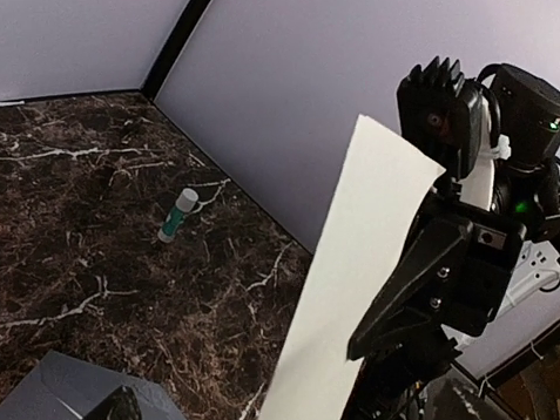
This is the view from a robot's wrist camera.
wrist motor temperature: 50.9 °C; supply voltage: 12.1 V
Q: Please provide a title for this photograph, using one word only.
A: Robotics
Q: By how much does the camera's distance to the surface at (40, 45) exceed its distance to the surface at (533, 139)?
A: 13.2 inches
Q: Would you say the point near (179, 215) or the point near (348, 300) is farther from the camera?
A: the point near (179, 215)
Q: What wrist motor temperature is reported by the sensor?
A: 50.9 °C
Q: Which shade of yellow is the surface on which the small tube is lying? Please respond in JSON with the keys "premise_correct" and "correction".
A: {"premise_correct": false, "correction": "The surface is not yellow; it is dark brown with pale, marble-like veins."}
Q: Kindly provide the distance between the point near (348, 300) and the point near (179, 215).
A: 16.5 inches
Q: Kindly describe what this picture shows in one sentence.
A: Black robotic gripper parts appear beside a long white strip, with a small green-and-white tube lying on a dark, marble-patterned surface.
